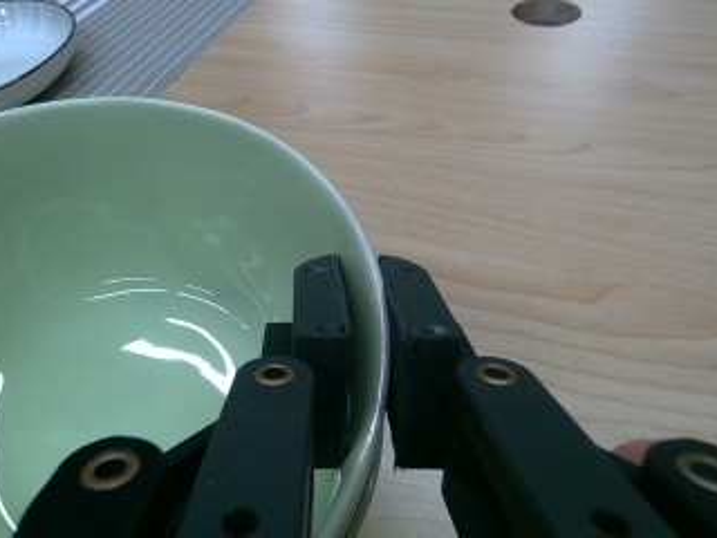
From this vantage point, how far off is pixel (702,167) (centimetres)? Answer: The camera is 26.4 centimetres from pixel (702,167).
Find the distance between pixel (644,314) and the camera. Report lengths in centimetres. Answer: Close to 20.8 centimetres.
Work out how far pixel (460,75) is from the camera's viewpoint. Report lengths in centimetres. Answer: 32.9 centimetres, roughly.
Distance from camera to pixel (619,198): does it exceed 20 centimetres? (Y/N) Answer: Y.
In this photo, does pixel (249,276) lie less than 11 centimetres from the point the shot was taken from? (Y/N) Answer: N.
